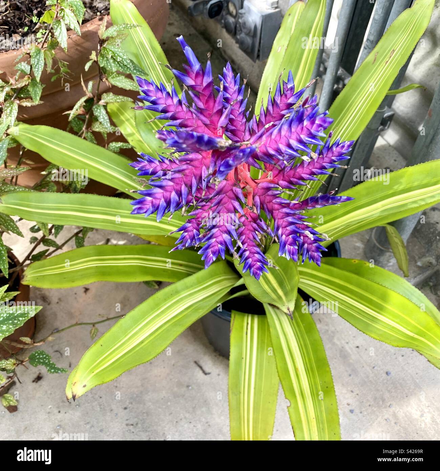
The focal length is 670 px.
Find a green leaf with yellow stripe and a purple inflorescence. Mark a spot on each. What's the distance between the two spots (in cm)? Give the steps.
Green leaf with yellow stripe: pixel (113, 265), depth ≈ 72.2 cm
Purple inflorescence: pixel (230, 160), depth ≈ 51.2 cm
Difference in the image plane ≈ 15.3 cm
Depth difference = 72.2 - 51.2 = 21.0 cm
Straight-line distance = √(difference in the image plane² + depth difference²) = √(15.3² + 21.0²) = 26.0 cm
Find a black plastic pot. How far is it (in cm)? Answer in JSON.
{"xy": [243, 305], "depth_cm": 80.0}
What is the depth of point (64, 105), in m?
0.882
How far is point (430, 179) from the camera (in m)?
0.659
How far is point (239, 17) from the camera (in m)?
1.040
